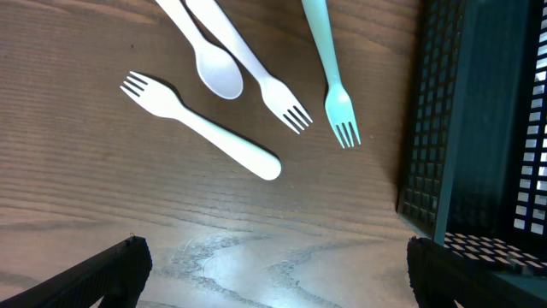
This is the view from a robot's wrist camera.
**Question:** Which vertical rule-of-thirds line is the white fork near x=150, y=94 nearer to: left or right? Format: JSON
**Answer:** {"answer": "left"}

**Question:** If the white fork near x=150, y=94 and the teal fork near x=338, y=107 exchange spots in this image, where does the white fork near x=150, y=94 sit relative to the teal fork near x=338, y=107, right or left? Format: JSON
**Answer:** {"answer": "right"}

